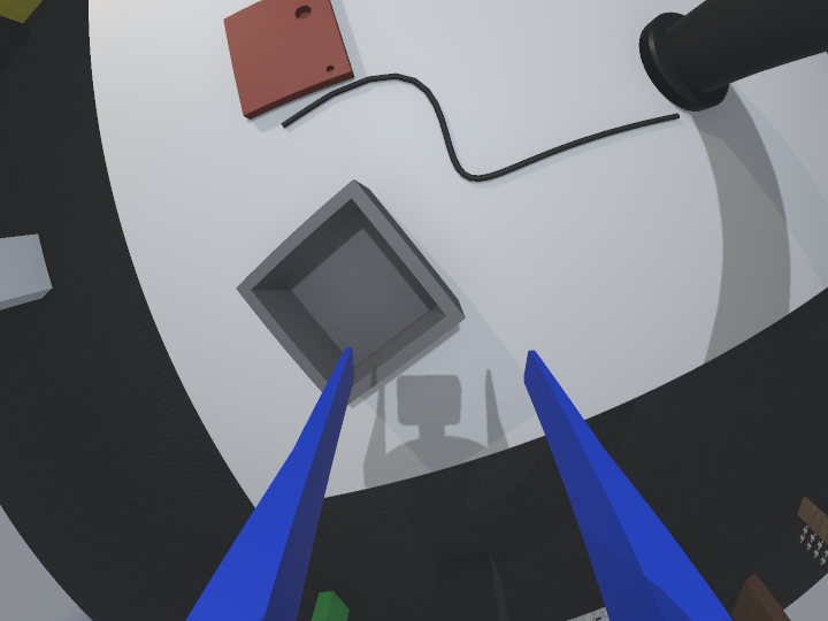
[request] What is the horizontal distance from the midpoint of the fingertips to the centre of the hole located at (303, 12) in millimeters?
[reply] 248
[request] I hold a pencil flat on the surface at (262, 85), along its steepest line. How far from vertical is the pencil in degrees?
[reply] 90
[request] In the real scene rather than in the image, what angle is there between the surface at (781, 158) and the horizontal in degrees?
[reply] 0
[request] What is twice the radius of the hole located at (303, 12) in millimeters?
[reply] 13
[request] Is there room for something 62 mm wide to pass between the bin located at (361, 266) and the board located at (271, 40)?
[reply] Yes.
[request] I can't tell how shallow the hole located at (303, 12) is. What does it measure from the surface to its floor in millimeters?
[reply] 10
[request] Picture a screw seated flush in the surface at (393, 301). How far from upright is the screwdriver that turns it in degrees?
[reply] 0
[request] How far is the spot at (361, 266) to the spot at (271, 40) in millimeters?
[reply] 193
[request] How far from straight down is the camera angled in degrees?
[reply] 13
